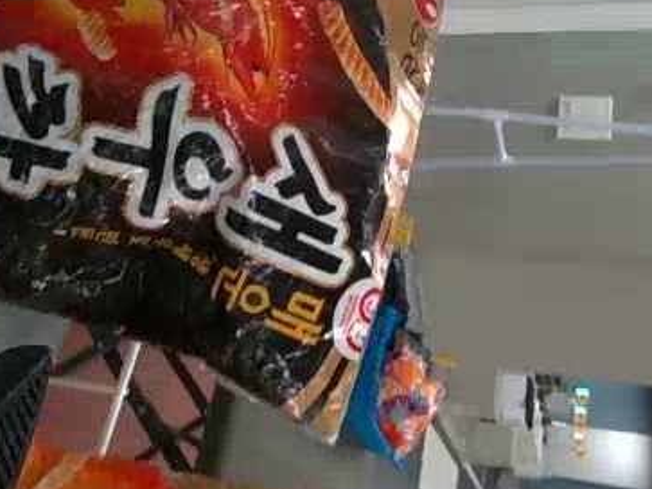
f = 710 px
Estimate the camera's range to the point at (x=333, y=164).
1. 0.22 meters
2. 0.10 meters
1. 0.22 meters
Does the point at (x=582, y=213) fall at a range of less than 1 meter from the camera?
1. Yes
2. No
2. No
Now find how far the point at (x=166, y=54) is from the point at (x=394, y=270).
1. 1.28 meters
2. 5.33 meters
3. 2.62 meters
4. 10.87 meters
1. 1.28 meters
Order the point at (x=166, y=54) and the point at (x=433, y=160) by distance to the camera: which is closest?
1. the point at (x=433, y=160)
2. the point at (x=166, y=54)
2. the point at (x=166, y=54)
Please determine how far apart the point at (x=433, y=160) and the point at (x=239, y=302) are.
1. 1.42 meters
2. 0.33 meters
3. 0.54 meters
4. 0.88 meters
1. 1.42 meters
